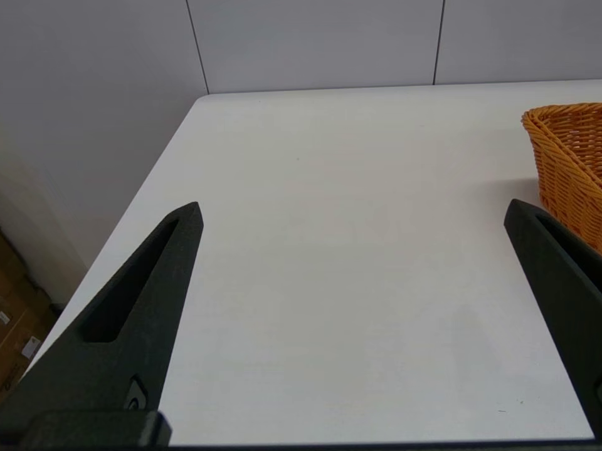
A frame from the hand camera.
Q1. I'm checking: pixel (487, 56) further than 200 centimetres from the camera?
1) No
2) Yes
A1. 1

